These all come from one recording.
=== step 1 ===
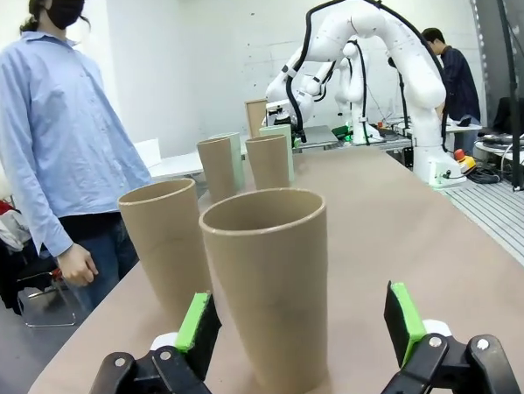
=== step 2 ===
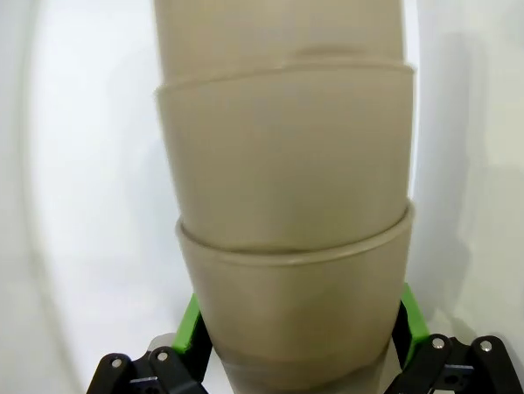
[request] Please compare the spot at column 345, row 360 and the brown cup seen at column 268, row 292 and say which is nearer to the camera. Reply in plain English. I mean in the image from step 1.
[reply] That would be the brown cup seen at column 268, row 292.
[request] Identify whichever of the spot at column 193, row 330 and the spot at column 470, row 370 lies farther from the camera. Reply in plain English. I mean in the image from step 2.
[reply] Probably the spot at column 193, row 330.
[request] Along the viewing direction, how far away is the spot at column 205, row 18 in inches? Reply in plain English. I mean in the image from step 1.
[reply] 133.8 inches, roughly.
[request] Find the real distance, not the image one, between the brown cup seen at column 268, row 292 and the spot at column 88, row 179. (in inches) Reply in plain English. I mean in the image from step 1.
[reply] Estimated: 28.0 inches.
